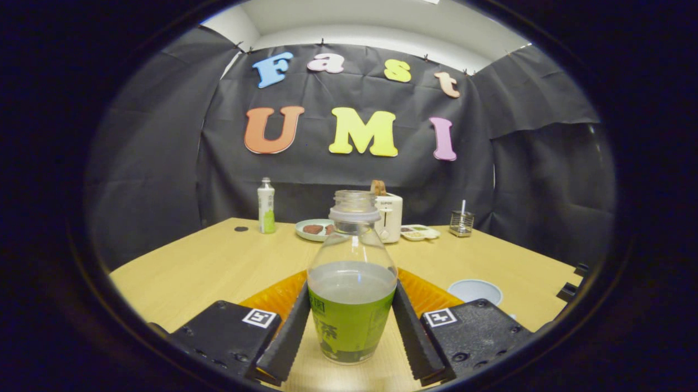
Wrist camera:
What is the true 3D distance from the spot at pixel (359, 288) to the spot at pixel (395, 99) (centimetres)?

roughly 107.2 centimetres

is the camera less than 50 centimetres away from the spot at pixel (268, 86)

no

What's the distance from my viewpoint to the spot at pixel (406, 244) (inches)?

roughly 21.1 inches

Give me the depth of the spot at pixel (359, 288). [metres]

roughly 0.093 metres

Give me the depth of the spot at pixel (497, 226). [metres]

roughly 0.865 metres

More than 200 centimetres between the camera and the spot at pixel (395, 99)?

no

